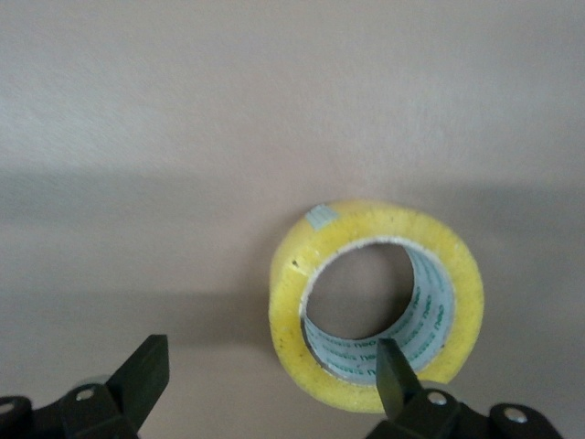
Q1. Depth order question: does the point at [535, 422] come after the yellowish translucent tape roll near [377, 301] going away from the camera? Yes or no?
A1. no

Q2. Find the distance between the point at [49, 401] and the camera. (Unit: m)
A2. approx. 0.220m

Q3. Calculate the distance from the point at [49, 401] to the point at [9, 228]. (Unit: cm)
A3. approx. 11.1cm

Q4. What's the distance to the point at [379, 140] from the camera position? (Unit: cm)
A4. approx. 20.9cm

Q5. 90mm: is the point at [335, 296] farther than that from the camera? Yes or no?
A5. yes

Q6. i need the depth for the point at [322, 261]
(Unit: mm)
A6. approx. 162mm

